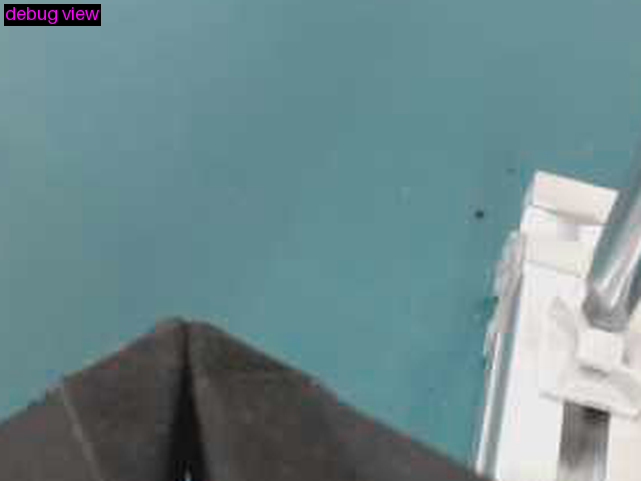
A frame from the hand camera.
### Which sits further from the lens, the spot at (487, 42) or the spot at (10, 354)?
The spot at (487, 42).

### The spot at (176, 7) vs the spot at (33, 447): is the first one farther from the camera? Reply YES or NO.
YES.

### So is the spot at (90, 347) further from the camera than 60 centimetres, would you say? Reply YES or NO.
NO.

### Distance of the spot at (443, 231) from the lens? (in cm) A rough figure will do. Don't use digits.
Thirty-four centimetres.

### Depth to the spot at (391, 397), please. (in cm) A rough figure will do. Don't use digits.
Thirty centimetres.

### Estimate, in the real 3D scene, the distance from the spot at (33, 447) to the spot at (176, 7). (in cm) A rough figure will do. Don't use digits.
Twenty-nine centimetres.

